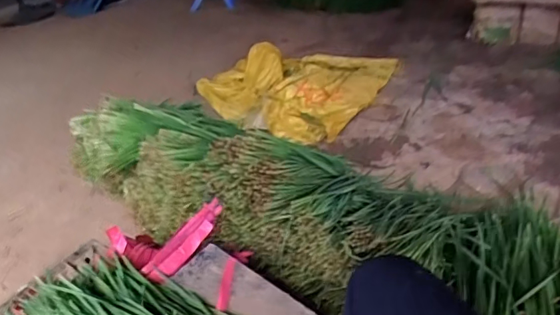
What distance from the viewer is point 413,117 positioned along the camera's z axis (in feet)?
5.212

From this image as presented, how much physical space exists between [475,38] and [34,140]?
6.024 feet

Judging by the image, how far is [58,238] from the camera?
3.986 ft

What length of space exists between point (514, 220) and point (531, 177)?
420mm

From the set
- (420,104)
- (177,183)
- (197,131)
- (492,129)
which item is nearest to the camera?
(177,183)

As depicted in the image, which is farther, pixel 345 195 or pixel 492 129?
pixel 492 129

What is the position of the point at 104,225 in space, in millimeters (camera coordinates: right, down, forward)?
(-474, 184, 1235)

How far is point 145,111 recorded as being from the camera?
1143 mm

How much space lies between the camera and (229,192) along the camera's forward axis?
784 mm

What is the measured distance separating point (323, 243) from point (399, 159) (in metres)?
0.703

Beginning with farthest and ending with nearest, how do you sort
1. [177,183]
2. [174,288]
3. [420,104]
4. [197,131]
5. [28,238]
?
[420,104], [28,238], [197,131], [177,183], [174,288]

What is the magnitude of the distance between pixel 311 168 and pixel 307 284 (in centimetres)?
21.3

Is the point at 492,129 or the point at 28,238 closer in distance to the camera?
the point at 28,238

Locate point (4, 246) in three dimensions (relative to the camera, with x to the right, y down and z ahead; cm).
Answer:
(-74.5, 24.2, 124.3)

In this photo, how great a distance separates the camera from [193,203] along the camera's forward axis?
853 millimetres

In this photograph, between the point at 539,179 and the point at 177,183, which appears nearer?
the point at 177,183

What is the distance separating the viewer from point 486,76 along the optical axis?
1.773m

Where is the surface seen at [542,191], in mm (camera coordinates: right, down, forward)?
(664, 87, 1161)

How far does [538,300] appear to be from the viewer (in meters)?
0.744

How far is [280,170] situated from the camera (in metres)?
0.767

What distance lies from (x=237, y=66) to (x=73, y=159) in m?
1.000

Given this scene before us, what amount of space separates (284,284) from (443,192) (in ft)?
2.004

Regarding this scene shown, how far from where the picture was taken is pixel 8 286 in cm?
112.8
